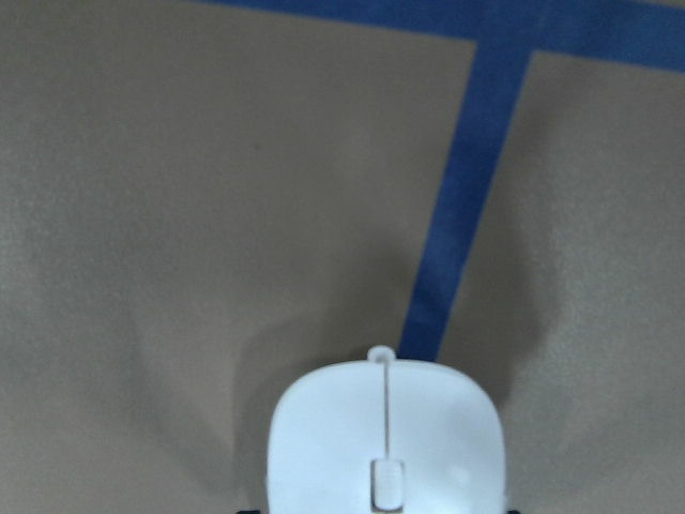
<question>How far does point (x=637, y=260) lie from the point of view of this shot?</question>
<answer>0.11 metres</answer>
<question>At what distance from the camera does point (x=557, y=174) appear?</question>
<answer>0.10 metres</answer>
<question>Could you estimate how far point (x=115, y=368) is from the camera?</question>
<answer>0.13 metres</answer>
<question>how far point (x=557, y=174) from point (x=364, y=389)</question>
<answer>0.06 metres</answer>
